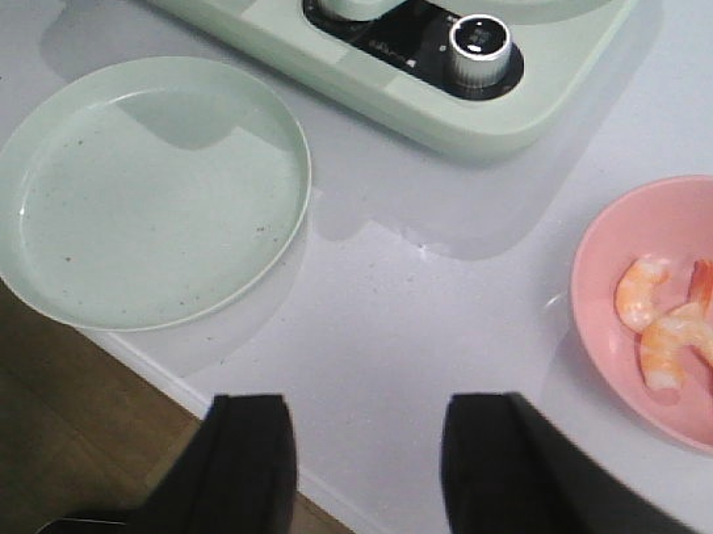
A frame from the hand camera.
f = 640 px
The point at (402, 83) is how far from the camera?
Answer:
roughly 34.9 centimeters
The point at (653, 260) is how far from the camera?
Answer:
roughly 34.0 centimeters
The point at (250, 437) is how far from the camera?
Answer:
roughly 9.8 centimeters
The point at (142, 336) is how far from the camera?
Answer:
roughly 34.9 centimeters
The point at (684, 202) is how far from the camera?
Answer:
roughly 32.4 centimeters
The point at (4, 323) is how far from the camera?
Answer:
roughly 123.7 centimeters
